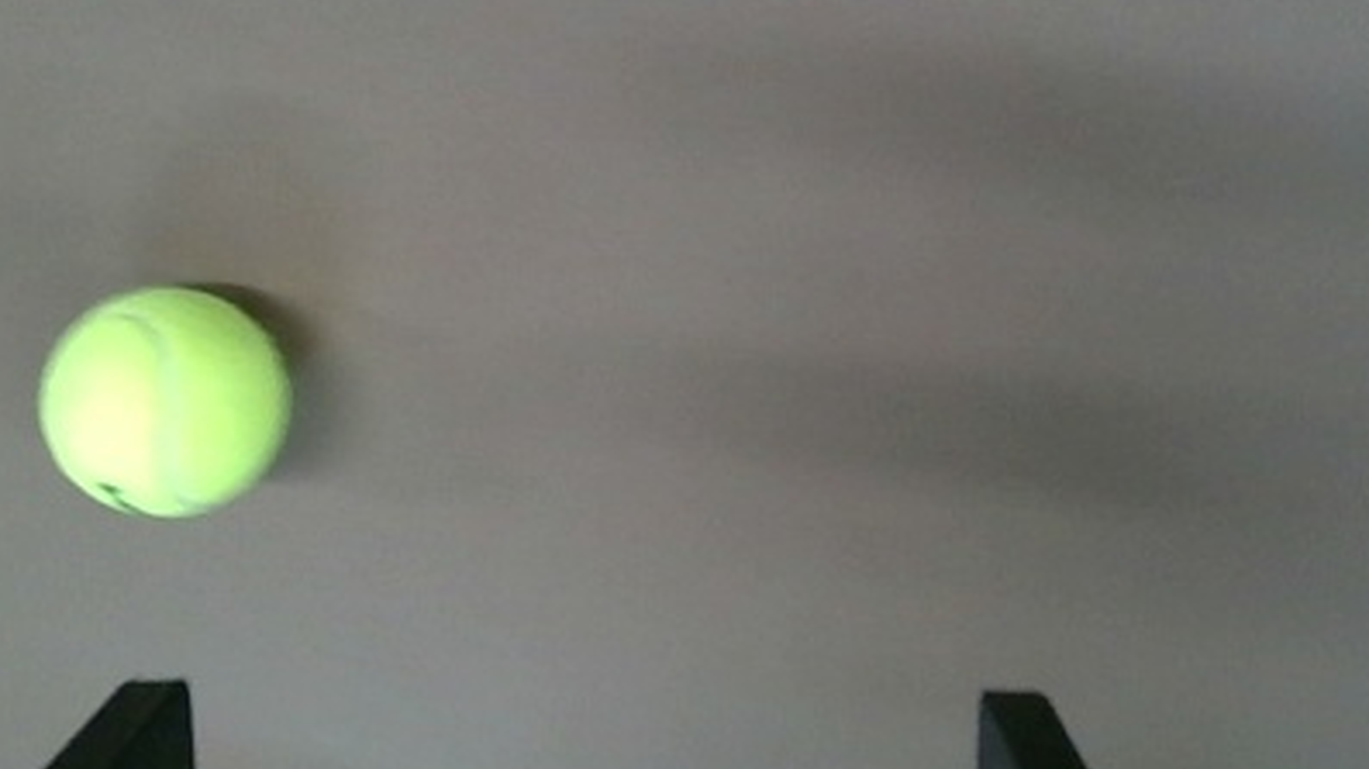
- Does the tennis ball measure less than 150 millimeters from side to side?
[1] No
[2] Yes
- 2
